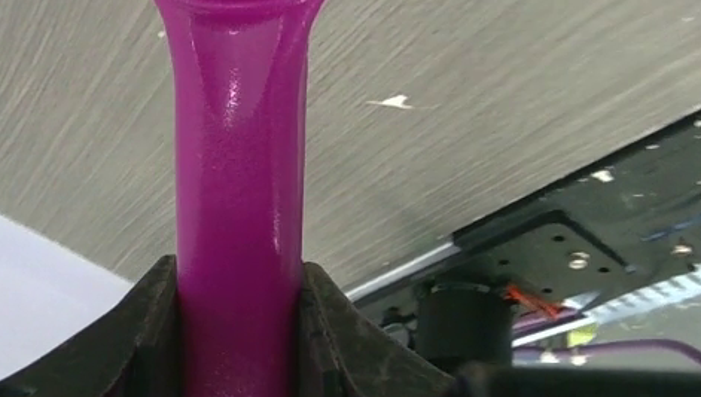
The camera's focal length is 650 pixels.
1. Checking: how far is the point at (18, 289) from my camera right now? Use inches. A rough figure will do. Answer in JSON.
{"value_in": 22}
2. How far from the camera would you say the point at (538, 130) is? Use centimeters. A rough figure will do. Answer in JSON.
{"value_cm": 35}
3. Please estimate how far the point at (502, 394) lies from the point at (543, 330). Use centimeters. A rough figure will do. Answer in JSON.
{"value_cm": 49}
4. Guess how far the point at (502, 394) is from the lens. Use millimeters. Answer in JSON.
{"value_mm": 36}
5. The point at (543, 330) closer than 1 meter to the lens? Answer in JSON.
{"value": true}
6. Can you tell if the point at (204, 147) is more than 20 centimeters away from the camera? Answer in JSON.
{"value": false}
